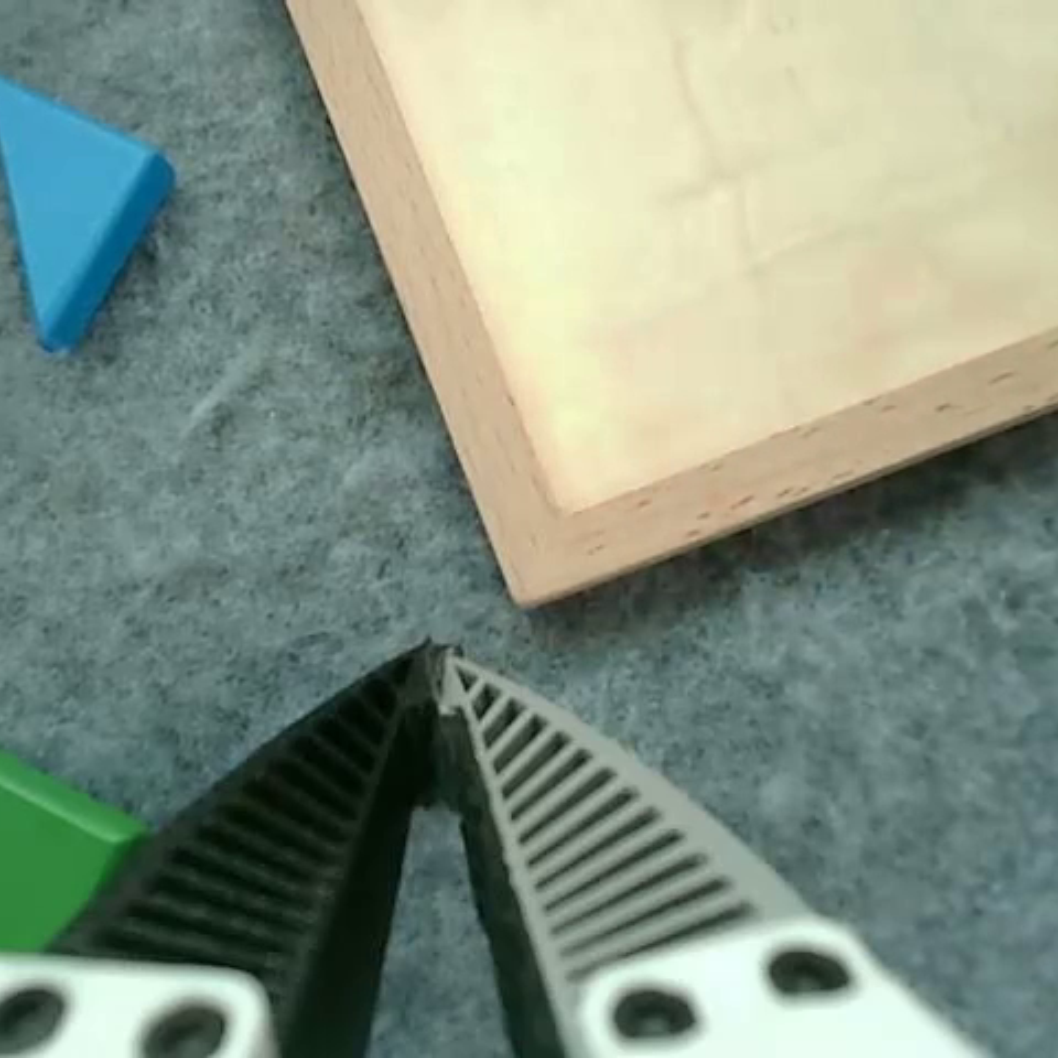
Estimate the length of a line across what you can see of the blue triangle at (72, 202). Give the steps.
Actual size ≈ 2.4 cm
Opposite edges: (12, 215), (172, 182)
Size in the image = √((172 − 12)² + (215 − 182)²) = 163 px
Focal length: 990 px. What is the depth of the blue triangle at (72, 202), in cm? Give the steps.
Depth = focal length × actual size / size in the image = 990 × 2.4 / 163 = 14.6 cm
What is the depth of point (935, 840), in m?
0.13
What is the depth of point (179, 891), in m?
0.09
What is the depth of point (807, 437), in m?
0.13
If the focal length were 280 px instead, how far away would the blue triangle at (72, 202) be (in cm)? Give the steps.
Depth = focal length × actual size / size in the image = 280 × 2.4 / 163 = 4.1 cm
